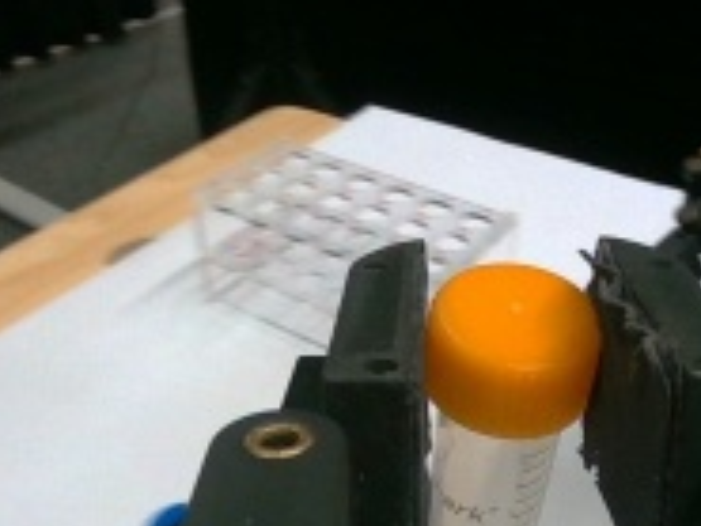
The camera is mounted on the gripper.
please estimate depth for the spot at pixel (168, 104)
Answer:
~88.4 inches
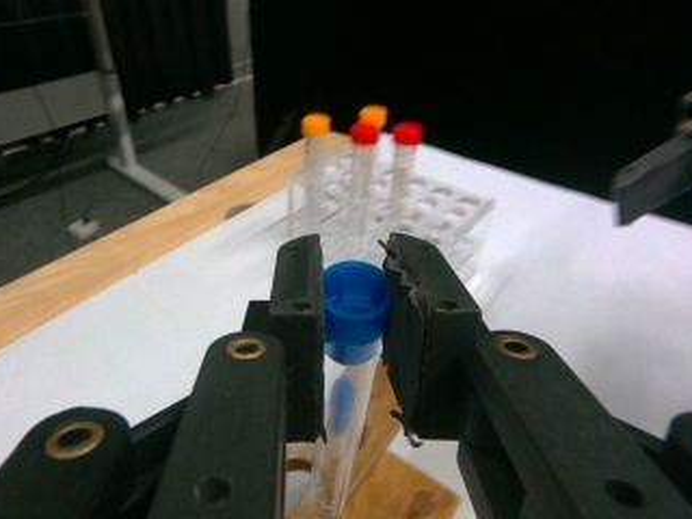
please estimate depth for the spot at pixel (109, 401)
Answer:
~11.6 inches
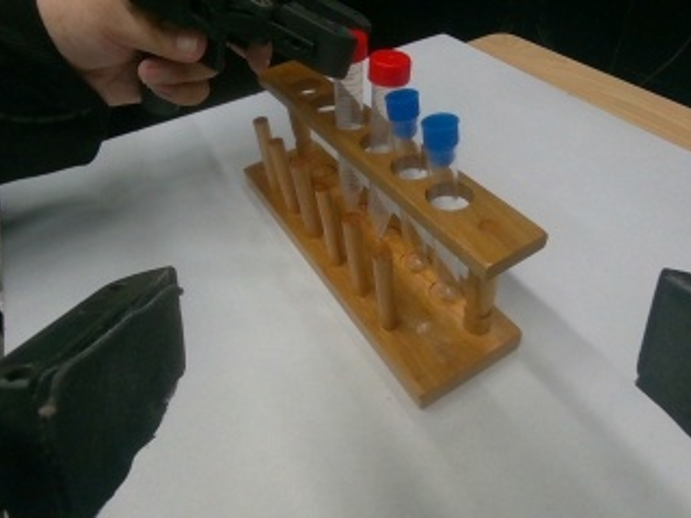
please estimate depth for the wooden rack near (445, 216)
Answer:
~8.3 inches
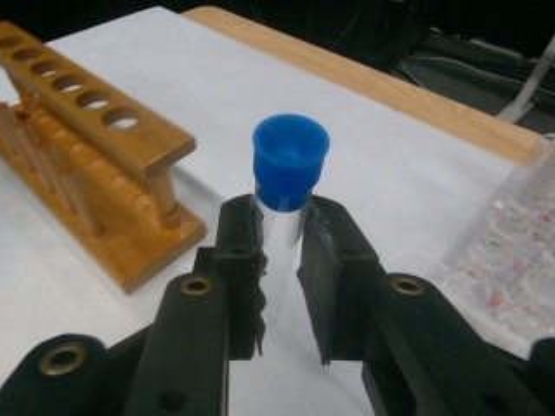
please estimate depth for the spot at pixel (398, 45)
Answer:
~62.2 inches
